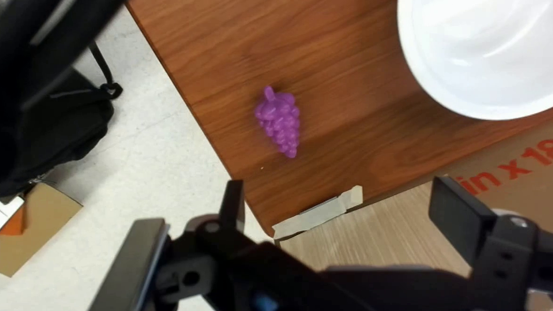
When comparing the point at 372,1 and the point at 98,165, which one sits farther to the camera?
the point at 98,165

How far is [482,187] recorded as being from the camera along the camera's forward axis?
0.360 meters

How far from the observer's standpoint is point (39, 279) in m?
1.285

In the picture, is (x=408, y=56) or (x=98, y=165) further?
(x=98, y=165)

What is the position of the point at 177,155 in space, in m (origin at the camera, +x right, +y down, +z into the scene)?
(-0.324, 0.001, 1.130)

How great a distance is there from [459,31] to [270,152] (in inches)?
8.69

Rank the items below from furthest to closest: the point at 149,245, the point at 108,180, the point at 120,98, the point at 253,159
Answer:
the point at 108,180 → the point at 120,98 → the point at 253,159 → the point at 149,245

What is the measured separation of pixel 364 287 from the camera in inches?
3.50

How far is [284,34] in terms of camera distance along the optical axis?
1.074 ft

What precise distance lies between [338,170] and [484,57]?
183 mm

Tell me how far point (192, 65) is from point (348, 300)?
0.992 ft

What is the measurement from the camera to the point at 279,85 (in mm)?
346

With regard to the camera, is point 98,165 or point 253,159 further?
point 98,165

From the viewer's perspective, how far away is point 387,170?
1.286 feet

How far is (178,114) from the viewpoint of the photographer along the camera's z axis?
107.3cm

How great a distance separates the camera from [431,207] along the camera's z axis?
0.534ft

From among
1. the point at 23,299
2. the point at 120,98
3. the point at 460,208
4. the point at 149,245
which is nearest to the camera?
the point at 149,245

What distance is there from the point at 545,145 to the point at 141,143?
1029mm

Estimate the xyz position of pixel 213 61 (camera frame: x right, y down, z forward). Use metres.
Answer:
(-0.061, -0.091, 0.334)

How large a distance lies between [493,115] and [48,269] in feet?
4.846

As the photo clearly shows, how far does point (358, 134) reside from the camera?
0.373m

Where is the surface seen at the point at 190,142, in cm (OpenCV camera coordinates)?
(-27.6, -4.2, 111.2)

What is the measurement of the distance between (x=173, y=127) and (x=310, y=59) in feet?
2.728
